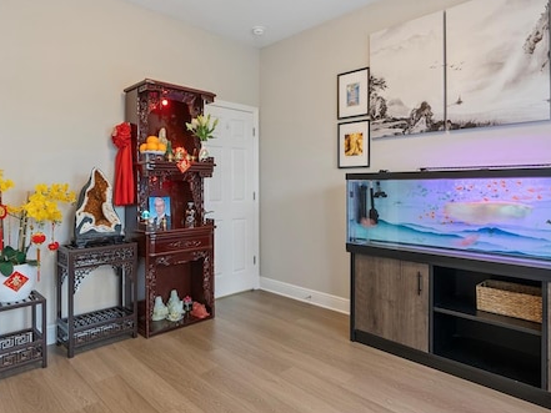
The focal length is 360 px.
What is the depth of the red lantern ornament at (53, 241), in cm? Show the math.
Opposite edges: (57, 222), (52, 251)
True span: about 20.4 cm
Span in pixels = sqrt((57 - 52)^2 + (251 - 222)^2) = 29 px
Depth = focal length * true span / span in pixels = 360 * 20.4 / 29 = 253.2 cm
